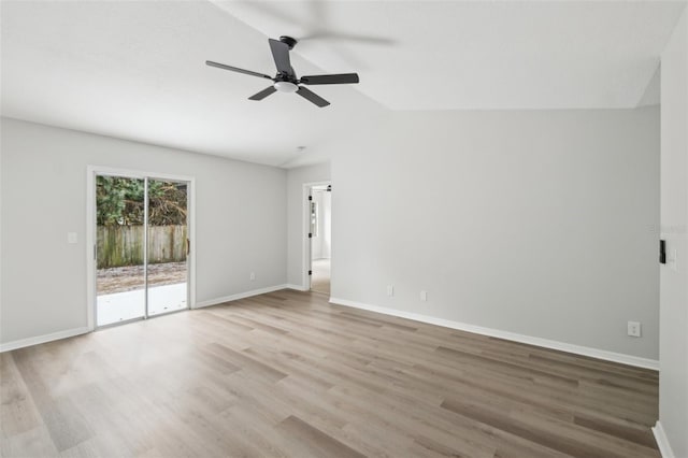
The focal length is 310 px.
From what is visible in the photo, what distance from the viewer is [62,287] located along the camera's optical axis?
12.0ft

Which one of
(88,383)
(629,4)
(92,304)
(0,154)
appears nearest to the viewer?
(629,4)

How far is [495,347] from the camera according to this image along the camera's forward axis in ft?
11.2

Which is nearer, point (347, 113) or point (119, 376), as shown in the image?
point (119, 376)

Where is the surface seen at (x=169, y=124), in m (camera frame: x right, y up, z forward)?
(-2.19, 1.32, 3.86)

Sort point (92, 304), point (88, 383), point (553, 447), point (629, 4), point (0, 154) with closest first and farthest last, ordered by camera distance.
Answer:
point (629, 4), point (553, 447), point (88, 383), point (0, 154), point (92, 304)

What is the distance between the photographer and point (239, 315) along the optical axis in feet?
15.0

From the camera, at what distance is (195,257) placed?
4.96 m

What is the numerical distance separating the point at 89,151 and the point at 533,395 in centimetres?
544

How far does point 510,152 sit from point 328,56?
2371mm

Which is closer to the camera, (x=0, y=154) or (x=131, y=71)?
(x=131, y=71)

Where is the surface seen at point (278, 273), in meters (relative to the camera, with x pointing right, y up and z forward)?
(-1.34, -0.92, 6.36)

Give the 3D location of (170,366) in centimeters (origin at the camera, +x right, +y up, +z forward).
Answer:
(-168, -132, 297)

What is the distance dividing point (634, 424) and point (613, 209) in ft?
6.39

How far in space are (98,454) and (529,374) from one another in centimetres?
331

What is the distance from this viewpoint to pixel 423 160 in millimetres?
4289

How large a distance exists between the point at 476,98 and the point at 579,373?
2869 mm

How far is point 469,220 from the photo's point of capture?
3939mm

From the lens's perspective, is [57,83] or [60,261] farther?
[60,261]

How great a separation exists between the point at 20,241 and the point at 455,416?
4634 mm

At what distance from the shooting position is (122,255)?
4.21 meters

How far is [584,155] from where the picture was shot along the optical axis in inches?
126

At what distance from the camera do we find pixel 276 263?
630cm
